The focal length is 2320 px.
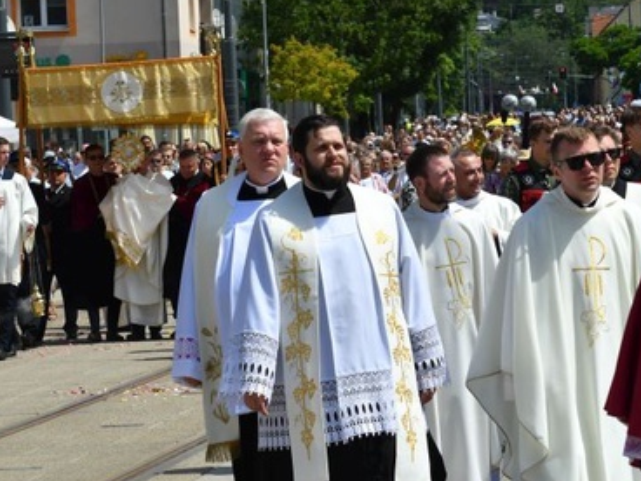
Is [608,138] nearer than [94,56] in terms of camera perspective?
Yes

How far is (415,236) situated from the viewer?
1052cm

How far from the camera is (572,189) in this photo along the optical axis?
8730mm

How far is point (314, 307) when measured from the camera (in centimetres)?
843

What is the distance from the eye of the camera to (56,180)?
25.3 metres

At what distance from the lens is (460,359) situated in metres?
10.4

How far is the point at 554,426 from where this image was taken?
8549 mm

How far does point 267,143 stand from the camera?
896 cm

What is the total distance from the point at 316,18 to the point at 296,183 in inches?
2602

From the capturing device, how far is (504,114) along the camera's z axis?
47522mm

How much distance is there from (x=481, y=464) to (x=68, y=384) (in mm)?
9355

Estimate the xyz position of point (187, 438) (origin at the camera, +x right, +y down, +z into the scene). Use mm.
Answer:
(-859, 1276, 15076)

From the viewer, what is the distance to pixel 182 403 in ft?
56.6

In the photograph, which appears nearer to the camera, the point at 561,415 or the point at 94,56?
the point at 561,415

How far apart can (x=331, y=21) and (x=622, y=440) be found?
66373mm

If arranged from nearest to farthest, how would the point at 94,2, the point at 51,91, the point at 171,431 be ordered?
the point at 171,431 < the point at 51,91 < the point at 94,2

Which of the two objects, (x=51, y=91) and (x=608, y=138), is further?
(x=51, y=91)

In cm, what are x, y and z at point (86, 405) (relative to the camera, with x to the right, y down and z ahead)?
(-174, 122, 1736)

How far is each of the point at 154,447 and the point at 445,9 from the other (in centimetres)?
6374

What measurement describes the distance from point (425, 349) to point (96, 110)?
17545 mm

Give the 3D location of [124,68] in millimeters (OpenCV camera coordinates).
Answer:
(-2185, -1915, 25996)

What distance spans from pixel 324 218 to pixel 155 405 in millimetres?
8899

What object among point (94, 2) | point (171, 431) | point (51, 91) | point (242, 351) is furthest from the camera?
point (94, 2)
